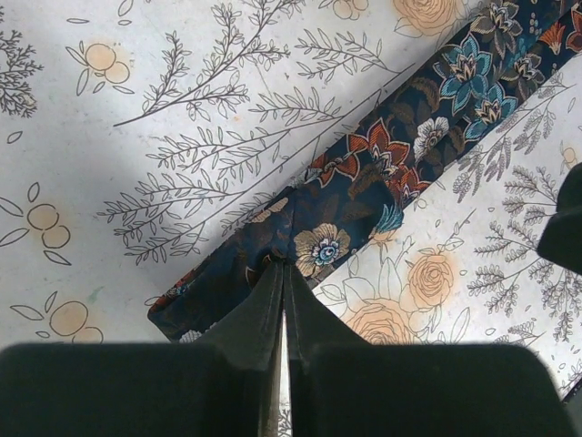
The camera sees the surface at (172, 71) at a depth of 6 in.
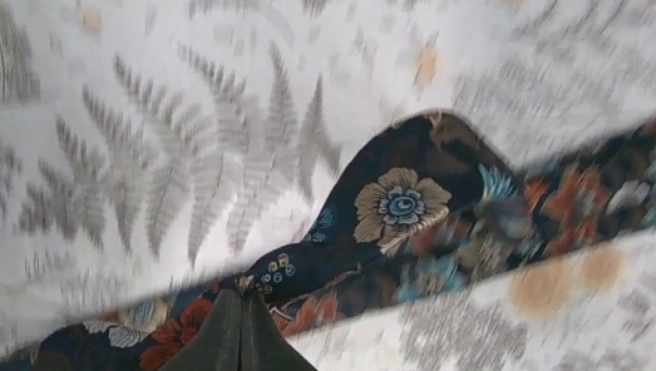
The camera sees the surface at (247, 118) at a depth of 10 in.
